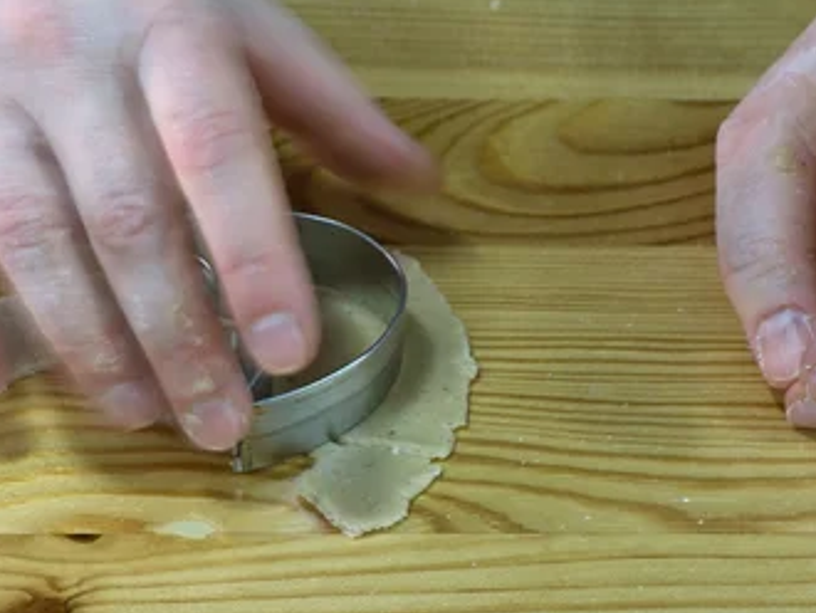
range to the rolled out dough at (377, 441):
0.47 m.
range to the spot at (307, 85):
0.46 m.
range to the metal cookie cutter at (342, 349):
0.49 m.
range to the spot at (466, 310):
0.50 m.
range to the spot at (621, 147):
0.54 m.
range to the spot at (424, 599):
0.44 m.
measured distance the rolled out dough at (377, 441) to the metal cookie cutter at (342, 349):
0.03 m.
